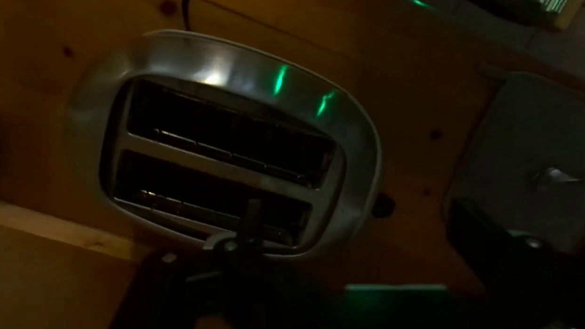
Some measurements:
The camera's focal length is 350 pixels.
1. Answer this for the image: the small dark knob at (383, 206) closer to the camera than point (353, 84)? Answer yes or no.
yes
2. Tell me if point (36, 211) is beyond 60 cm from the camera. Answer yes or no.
no
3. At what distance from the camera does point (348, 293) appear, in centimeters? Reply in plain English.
Seen from the camera, point (348, 293) lies at a depth of 9.1 cm.
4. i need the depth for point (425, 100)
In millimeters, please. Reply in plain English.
The distance from the camera to point (425, 100) is 413 mm.
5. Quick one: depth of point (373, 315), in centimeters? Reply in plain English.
Seen from the camera, point (373, 315) lies at a depth of 7.9 cm.
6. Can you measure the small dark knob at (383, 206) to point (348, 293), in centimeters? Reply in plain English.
The estimated distance from point (348, 293) to the small dark knob at (383, 206) is 20.7 cm.
